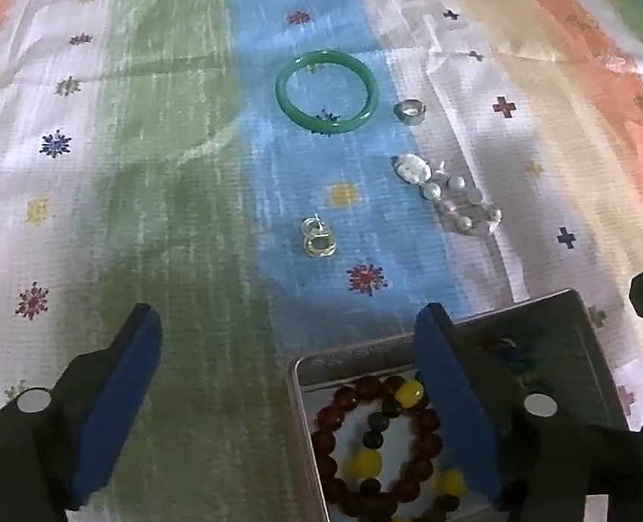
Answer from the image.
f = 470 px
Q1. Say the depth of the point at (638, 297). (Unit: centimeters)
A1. 13.6

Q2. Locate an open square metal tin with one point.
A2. (591, 347)

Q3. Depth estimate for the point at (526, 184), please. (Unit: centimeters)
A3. 29.9

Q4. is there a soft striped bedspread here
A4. Yes.

